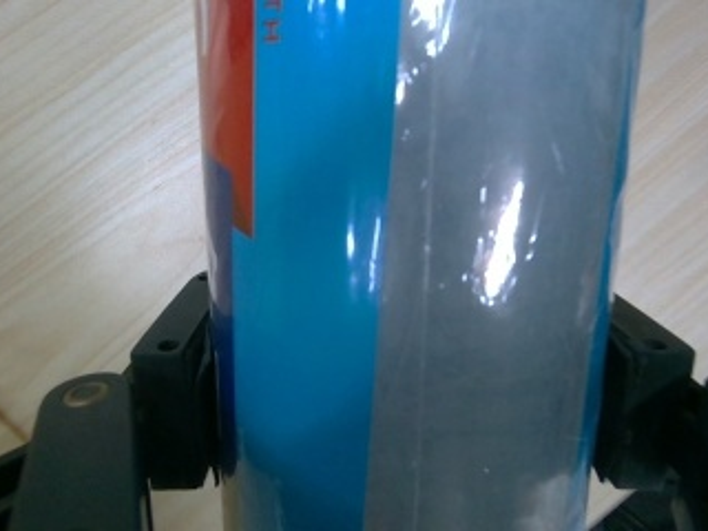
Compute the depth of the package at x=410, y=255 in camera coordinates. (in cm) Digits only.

5.9

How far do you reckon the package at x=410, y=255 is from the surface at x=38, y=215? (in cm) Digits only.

19.0

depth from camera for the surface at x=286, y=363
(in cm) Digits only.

6.4

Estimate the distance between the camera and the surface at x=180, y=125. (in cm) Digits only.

19.7

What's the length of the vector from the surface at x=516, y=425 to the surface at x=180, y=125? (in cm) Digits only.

18.0

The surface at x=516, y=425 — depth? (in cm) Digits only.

6.7

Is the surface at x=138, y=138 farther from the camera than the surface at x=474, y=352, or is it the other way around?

surface at x=138, y=138

